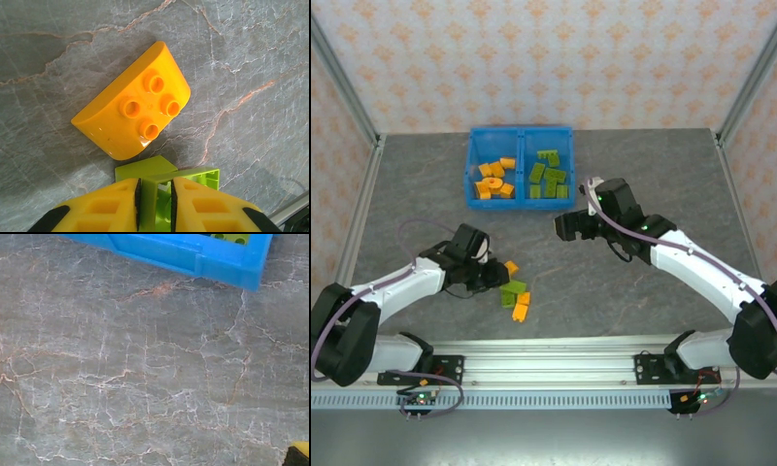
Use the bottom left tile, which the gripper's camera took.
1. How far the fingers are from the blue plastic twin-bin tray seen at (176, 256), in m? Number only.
0.186
